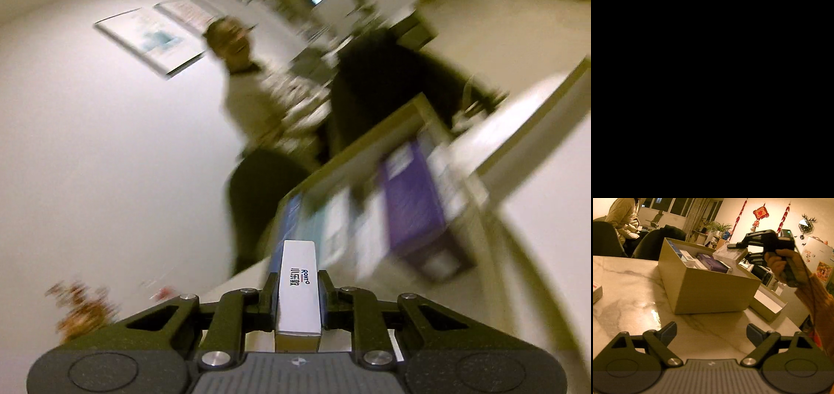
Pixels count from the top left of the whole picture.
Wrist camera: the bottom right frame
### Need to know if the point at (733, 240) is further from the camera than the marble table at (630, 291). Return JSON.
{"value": true}

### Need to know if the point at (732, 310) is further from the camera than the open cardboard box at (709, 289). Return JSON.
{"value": true}

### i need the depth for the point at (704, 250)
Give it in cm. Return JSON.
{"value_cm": 52.9}

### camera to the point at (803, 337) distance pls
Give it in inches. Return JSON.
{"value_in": 2.9}

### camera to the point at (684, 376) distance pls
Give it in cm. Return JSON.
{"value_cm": 5.1}

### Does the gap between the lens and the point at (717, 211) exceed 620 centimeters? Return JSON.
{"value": false}

